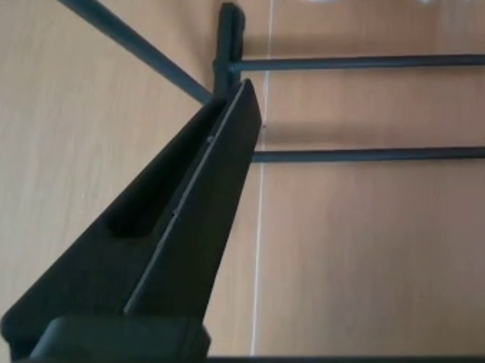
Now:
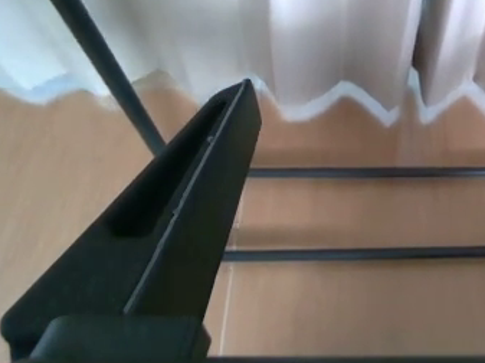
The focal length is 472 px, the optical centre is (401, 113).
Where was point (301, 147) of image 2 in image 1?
[327, 32]
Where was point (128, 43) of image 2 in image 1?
out of view
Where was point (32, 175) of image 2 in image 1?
[49, 70]
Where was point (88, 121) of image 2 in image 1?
hidden
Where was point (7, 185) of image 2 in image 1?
[28, 81]
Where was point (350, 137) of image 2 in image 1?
[382, 18]
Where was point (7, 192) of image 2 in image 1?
[29, 89]
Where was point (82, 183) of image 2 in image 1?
[101, 78]
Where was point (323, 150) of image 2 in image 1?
[352, 35]
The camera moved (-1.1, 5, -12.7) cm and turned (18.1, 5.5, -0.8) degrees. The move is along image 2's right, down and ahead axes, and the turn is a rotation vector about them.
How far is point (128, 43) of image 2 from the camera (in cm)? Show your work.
In image 1: out of view, so can't triangulate
Depth ≈ 92.1 cm
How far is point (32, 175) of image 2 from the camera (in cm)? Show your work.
In image 1: (49, 70)
Lens distortion: too large to triangulate
Depth ≈ 89.7 cm
